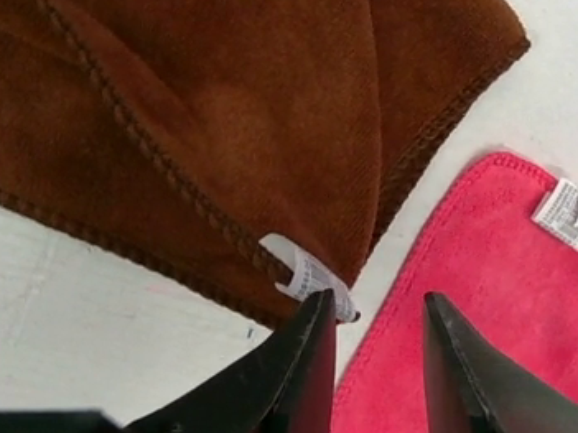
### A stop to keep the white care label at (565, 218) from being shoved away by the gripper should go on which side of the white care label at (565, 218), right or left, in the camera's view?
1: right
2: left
1: right

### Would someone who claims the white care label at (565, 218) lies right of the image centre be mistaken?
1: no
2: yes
1: no

